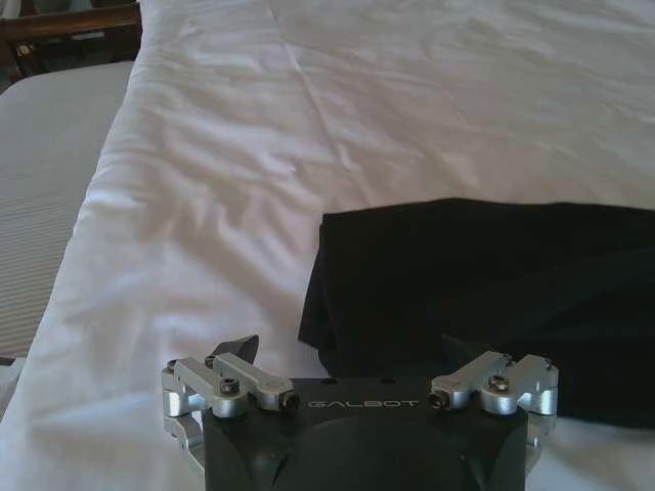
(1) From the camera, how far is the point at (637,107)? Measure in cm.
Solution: 52.4 cm
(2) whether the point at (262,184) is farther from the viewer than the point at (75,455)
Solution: yep
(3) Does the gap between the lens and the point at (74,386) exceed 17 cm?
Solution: yep
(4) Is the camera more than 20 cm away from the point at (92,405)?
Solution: yep
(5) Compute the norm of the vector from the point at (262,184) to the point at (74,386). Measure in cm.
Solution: 24.7 cm
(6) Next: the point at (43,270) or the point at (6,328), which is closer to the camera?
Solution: the point at (6,328)
